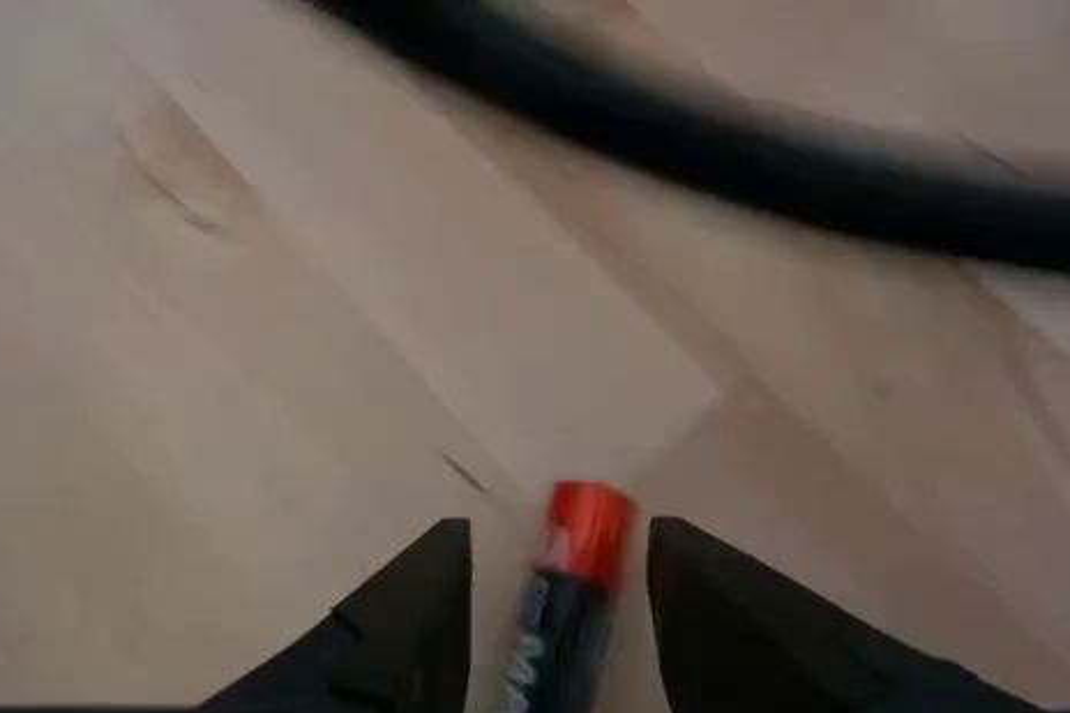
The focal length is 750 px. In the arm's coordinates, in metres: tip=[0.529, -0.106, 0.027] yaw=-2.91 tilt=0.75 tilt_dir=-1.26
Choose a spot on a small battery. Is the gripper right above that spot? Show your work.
Small battery: at (549, 684)
Spot straight below the gripper: (553, 557)
Gap right in the image ≈ -0.001 m
Gap up in the image ≈ -0.018 m
Image right, in the arm's axes = (cos(yaw), sin(yaw)) = (cos(-2.91), sin(-2.91)) = (-0.973, -0.230)
Image up, in the arm's axes = (-sin(yaw), cos(yaw)) = (0.230, -0.973)
Move = gap right × image right + gap up × image up = -0.001 × (-0.973, -0.230) + (-0.018) × (0.230, -0.973) = (-0.003, 0.018) m
New position = tip + move = (0.529, -0.106) + (-0.003, 0.018) = (0.526, -0.088) m
Distance to move = √((-0.003)² + 0.018²) = 0.018 m
Lined up (within 0.02 m)? 0.018 < 0.02, so yes
